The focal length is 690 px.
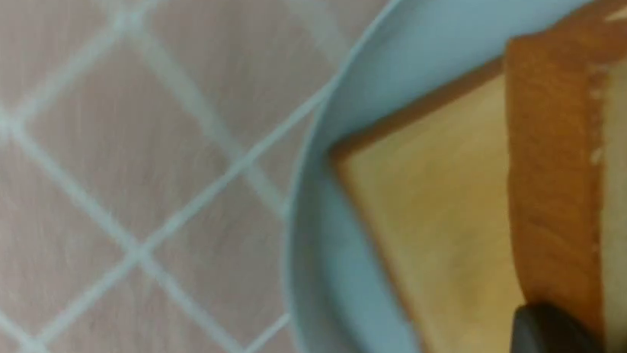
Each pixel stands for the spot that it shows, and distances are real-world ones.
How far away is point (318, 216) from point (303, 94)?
4.3cm

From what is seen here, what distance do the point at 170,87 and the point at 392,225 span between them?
0.09 meters

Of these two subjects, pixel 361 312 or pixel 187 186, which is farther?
pixel 361 312

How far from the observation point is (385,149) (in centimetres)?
22.4

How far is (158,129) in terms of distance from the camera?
221 mm

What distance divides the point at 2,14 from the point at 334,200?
0.12 m

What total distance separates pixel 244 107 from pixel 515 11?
0.322 ft

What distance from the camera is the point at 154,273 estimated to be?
232 mm

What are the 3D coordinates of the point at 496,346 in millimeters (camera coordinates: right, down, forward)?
(67, 62, 251)

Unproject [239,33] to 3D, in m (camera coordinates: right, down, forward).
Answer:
(-0.023, -0.046, 0.221)

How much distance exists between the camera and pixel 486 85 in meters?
0.23

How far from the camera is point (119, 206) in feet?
0.73

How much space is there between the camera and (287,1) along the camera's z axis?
0.22 m

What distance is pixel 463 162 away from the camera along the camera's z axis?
23.2cm

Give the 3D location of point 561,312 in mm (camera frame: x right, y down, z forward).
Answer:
(38, 21, 104)

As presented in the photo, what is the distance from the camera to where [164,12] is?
0.21 m

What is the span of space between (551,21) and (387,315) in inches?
4.73

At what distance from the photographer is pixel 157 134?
0.726ft

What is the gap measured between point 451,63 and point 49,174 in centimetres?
13.7

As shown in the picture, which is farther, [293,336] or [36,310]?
[293,336]
